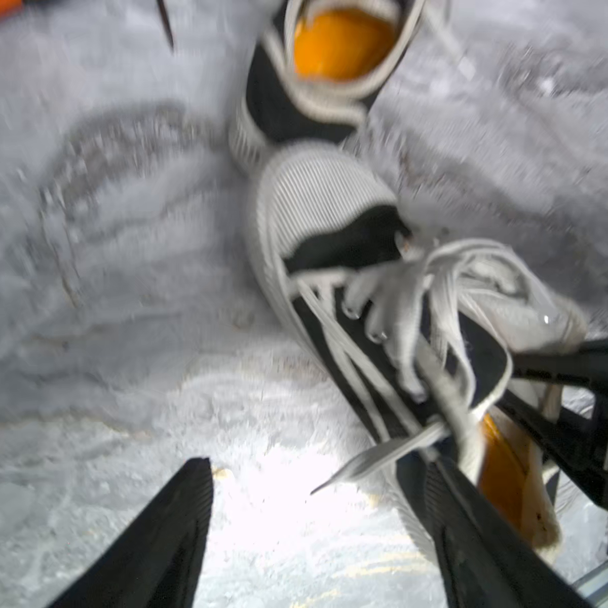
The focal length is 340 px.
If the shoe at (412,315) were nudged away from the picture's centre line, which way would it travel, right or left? right
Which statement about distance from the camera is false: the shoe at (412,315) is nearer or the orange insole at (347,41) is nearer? the orange insole is nearer
